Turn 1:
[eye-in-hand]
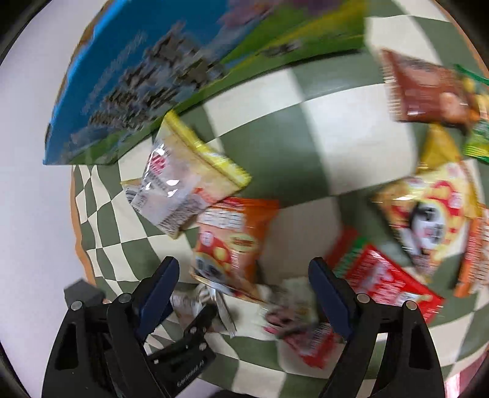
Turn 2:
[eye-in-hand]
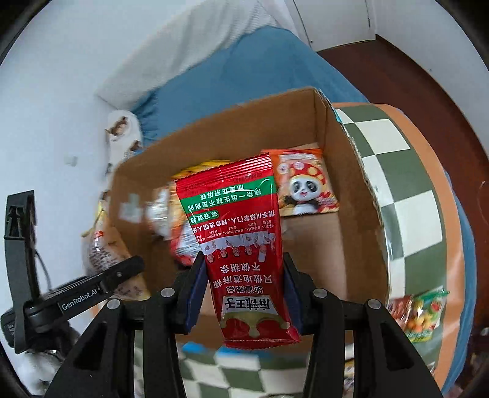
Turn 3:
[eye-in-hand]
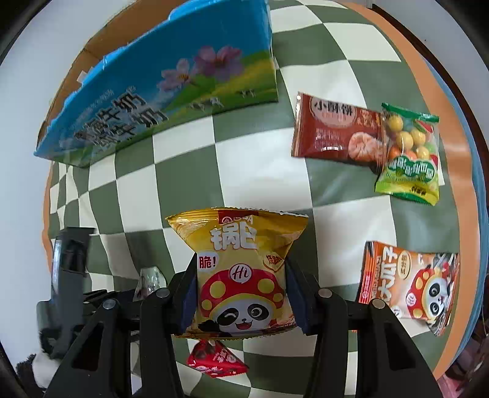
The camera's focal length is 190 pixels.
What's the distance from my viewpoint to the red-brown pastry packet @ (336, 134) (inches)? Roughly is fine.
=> 6 inches.
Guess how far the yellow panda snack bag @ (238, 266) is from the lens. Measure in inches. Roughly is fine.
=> 4 inches.
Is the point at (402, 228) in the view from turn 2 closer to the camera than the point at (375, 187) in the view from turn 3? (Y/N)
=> N.
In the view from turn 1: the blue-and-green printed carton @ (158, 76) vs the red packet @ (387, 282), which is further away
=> The red packet.
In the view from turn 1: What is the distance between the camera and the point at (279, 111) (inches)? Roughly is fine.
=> 5 inches.
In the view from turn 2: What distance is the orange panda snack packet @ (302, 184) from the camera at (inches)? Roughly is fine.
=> 8 inches.
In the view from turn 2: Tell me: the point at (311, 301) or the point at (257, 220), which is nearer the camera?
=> The point at (311, 301).
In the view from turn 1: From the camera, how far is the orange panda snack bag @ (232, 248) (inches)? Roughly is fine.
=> 6 inches.
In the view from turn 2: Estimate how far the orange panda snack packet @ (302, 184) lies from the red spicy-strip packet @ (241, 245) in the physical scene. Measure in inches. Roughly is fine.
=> 6 inches.
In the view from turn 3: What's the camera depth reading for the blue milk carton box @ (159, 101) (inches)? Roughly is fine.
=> 5 inches.
